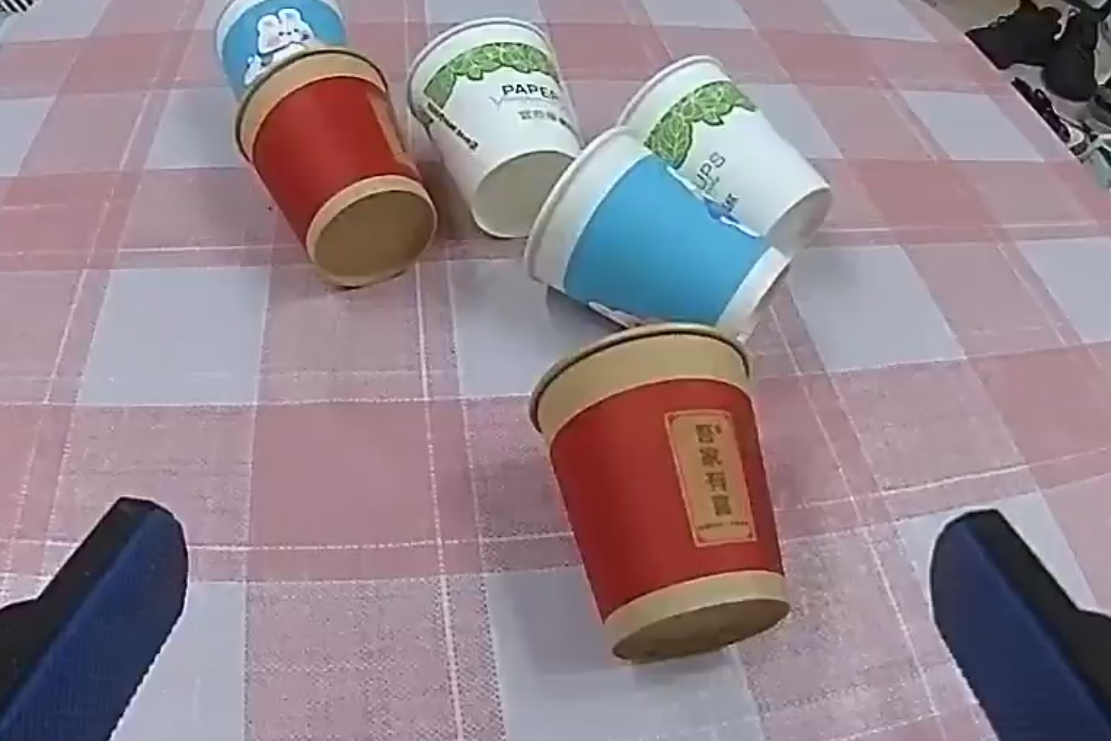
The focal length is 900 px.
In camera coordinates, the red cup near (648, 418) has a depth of 25 centimeters.
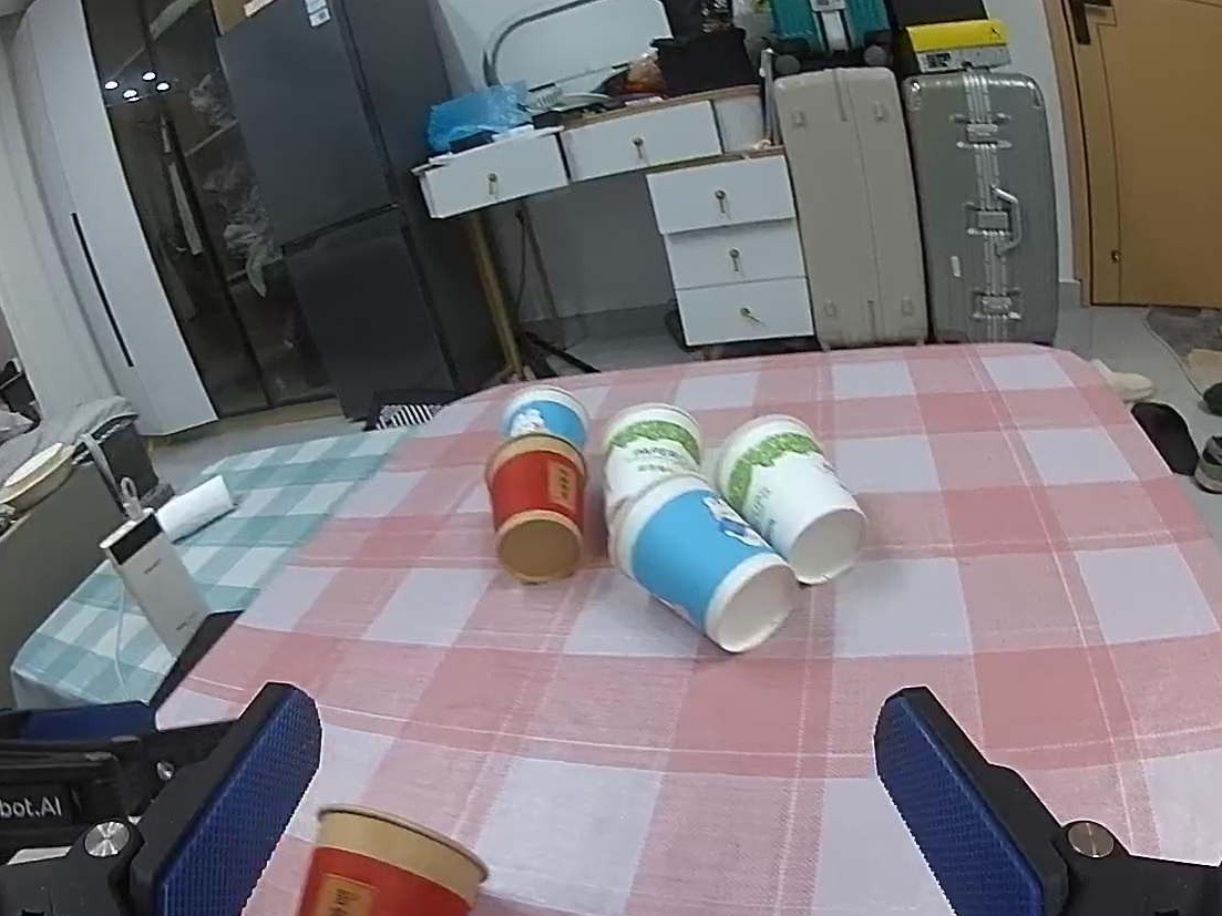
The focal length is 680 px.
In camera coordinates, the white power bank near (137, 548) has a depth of 61 centimeters.
